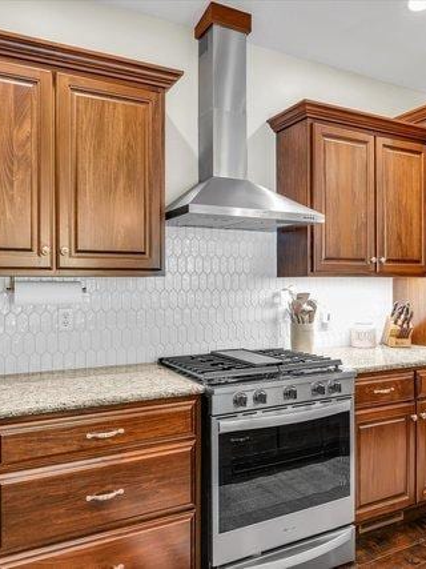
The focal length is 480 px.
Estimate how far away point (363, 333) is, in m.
3.301
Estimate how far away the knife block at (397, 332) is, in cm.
333.0
